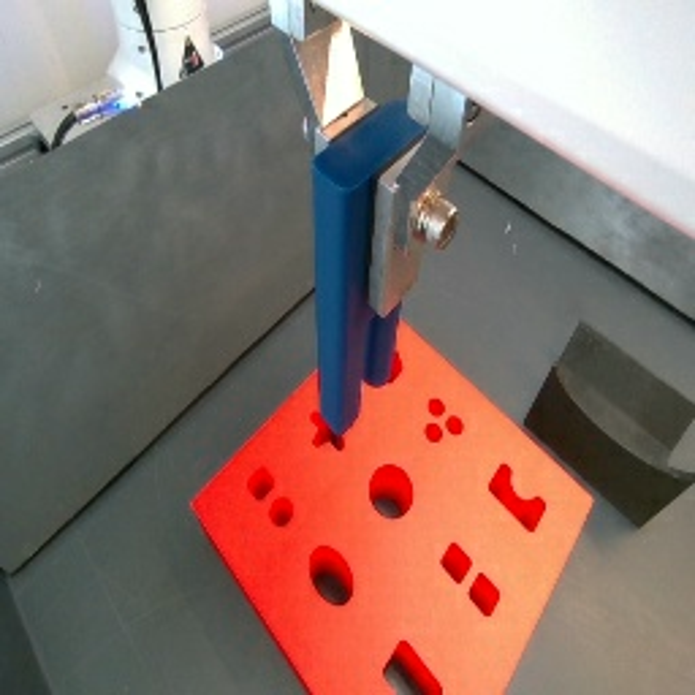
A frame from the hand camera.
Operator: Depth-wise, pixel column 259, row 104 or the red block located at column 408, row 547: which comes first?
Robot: the red block located at column 408, row 547
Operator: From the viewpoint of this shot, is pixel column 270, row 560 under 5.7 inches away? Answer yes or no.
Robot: no
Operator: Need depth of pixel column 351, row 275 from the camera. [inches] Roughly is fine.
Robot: approximately 5 inches
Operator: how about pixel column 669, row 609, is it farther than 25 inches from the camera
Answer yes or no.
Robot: no
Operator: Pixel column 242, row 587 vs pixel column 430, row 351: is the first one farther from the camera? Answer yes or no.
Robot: no
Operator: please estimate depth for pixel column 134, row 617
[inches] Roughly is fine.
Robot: approximately 13 inches
